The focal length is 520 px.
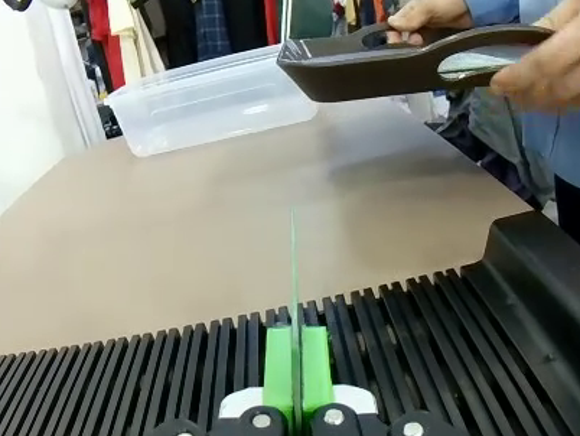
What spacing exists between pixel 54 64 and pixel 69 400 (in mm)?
2023

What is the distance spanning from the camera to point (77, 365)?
26.8 cm

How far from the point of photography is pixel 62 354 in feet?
0.92

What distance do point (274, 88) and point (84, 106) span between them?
1.75 meters

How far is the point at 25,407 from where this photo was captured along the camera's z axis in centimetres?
23.9

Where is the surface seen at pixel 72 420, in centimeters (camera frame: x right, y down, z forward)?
(-10.7, 10.0, 22.8)

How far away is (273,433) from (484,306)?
0.18 metres

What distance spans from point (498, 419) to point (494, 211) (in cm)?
22.8

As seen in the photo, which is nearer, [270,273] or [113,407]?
[113,407]

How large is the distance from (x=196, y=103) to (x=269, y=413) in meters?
0.66

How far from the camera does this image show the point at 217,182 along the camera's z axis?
58.3 cm

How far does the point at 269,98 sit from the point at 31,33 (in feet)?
4.90

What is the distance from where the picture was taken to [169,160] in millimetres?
715

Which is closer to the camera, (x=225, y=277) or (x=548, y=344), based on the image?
(x=548, y=344)

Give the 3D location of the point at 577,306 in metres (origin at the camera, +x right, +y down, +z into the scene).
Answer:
(0.118, 0.037, 0.189)

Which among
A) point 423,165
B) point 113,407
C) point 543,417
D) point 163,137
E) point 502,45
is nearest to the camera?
point 543,417

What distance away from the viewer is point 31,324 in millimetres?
363

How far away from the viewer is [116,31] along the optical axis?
5.983ft

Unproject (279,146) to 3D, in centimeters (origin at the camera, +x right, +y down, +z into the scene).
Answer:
(-1.4, -9.3, 67.3)

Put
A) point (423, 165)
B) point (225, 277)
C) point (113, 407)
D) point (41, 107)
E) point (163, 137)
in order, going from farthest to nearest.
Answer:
point (41, 107), point (163, 137), point (423, 165), point (225, 277), point (113, 407)

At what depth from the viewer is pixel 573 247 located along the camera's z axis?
0.23m

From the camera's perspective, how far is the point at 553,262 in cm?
22.1

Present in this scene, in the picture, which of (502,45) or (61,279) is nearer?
(502,45)
